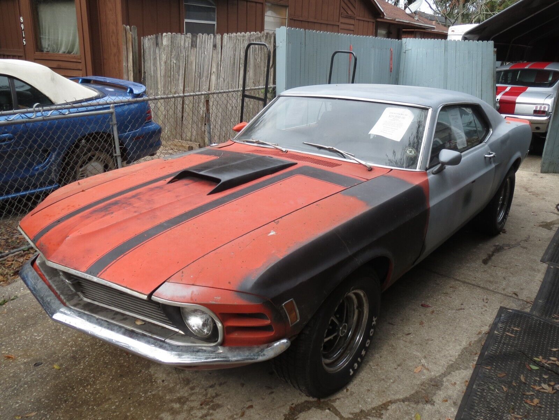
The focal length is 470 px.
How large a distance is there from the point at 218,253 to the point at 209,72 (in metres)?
6.54

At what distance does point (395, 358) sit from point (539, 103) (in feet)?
25.6

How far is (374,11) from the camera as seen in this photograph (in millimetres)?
17062

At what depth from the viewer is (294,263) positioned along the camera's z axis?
2.18 meters

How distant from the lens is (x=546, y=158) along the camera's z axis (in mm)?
7820

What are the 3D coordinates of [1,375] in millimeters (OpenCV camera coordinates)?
(-1672, 995, 2838)

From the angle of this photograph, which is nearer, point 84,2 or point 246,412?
point 246,412

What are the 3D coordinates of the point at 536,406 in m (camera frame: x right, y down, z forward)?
(1.39, 1.06, 2.56)

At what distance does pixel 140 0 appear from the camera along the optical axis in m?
9.70

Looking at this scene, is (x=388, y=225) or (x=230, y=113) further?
(x=230, y=113)

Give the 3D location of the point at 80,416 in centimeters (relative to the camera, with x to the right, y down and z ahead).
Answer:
(-106, 110, 251)

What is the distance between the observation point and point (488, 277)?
4121mm

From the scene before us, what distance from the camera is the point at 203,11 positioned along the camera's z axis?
11.1 m

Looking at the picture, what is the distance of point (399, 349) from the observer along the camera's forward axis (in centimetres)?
310

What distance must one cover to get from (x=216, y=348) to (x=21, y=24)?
38.4 feet

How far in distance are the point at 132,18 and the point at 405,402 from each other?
932cm

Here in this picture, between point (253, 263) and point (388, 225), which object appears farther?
point (388, 225)

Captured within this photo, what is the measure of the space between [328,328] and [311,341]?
377 millimetres

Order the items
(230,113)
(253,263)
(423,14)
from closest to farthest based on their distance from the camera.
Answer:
(253,263) < (230,113) < (423,14)

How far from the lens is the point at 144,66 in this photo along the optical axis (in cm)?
906

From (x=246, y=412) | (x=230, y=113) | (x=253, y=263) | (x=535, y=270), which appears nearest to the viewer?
(x=253, y=263)

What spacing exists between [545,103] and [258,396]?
28.1ft

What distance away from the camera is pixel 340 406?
8.47 feet
